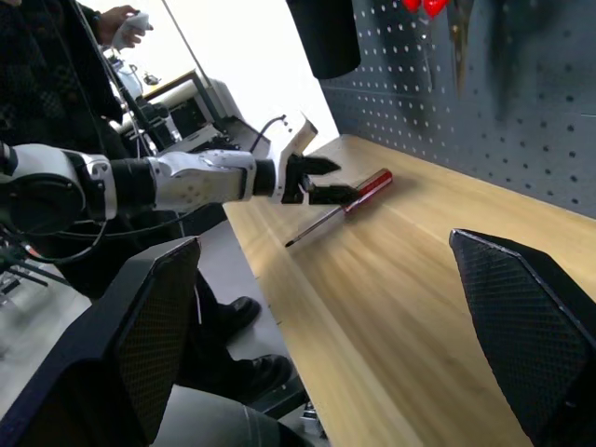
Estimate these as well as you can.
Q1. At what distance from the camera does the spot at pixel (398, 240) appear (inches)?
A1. 17.0 in

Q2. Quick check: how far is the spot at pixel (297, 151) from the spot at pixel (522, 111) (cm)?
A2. 22.9 cm

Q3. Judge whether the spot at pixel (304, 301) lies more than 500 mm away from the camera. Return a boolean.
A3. false

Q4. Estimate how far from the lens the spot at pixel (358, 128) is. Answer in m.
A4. 0.682 m

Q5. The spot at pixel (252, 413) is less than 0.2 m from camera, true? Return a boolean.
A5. false

